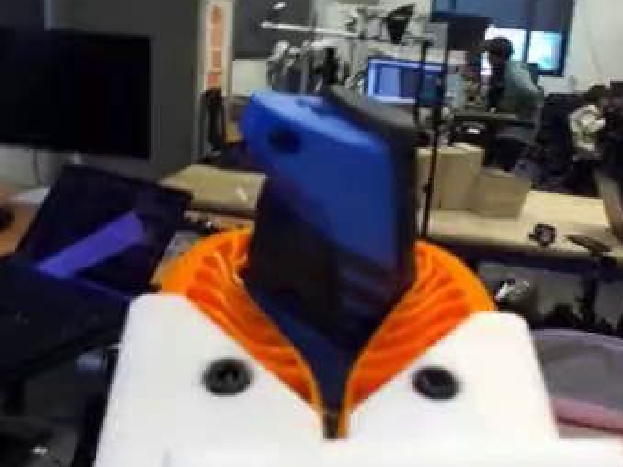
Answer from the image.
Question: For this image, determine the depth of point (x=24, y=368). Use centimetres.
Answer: 83

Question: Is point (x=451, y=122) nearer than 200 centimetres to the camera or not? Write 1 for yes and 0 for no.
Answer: 0

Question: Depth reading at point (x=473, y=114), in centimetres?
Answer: 363

